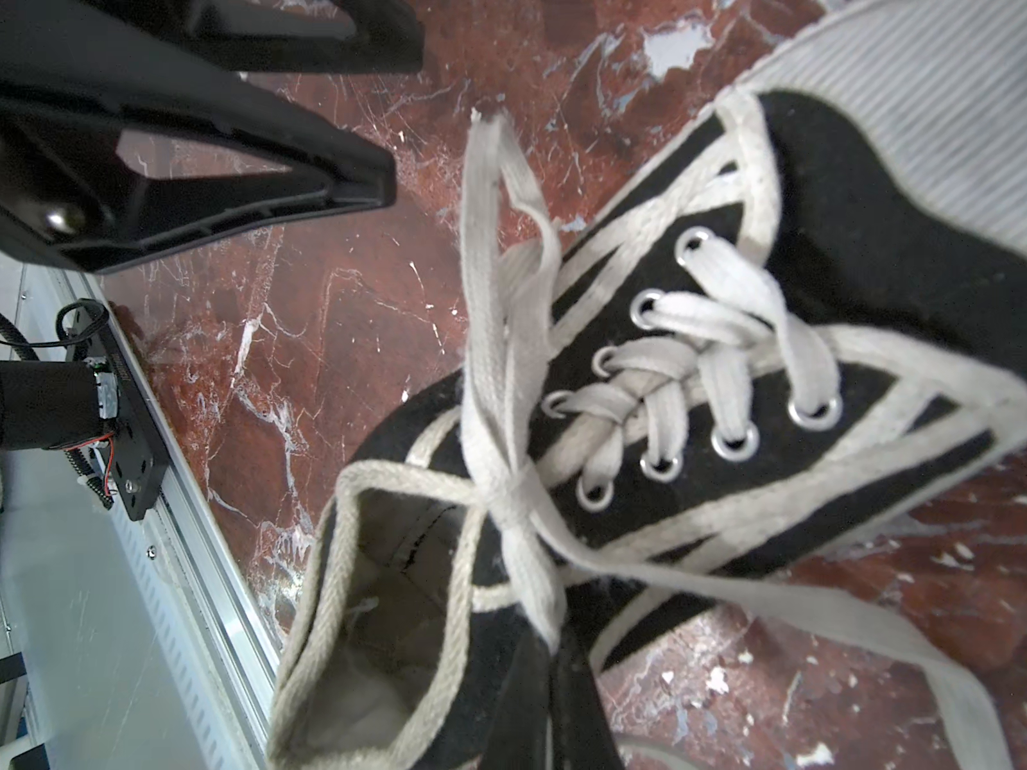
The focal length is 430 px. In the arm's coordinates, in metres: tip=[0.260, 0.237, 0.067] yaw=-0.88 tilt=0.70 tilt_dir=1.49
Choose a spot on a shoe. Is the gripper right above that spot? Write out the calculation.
Shoe: at (874, 279)
Going straight down, the gripper lands at: (630, 548)
Offset right in the picture ≈ 0.062 m
Offset up in the picture ≈ 0.070 m
Picture right, in the arm's axes = (cos(yaw), sin(yaw)) = (cos(-0.88), sin(-0.88)) = (0.637, -0.771)
Picture up, in the arm's axes = (-sin(yaw), cos(yaw)) = (0.771, 0.637)
Move = offset right · picture right + offset up · picture up = 0.062 · (0.637, -0.771) + 0.070 · (0.771, 0.637) = (0.093, -0.003) m
Target = tip + move = (0.260, 0.237) + (0.093, -0.003) = (0.353, 0.234) m
Length of the move = √(0.093² + (-0.003)²) = 0.093 m
Lined up (within 0.02 m)? 0.093 ≥ 0.02, so no
